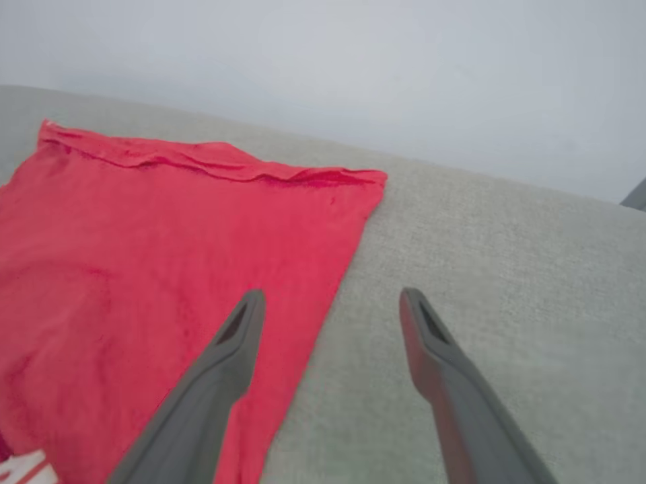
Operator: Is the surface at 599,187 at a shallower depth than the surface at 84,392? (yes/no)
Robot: No.
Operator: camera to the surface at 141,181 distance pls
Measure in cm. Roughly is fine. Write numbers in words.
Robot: Thirty-two centimetres.
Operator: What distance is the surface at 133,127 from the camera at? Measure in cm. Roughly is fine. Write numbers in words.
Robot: Forty centimetres.
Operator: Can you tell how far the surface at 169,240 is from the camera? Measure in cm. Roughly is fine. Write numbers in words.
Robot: Twenty-seven centimetres.
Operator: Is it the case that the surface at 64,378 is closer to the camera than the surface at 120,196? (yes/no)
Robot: Yes.
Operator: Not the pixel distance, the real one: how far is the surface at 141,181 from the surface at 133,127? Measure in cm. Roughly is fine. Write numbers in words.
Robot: Twelve centimetres.
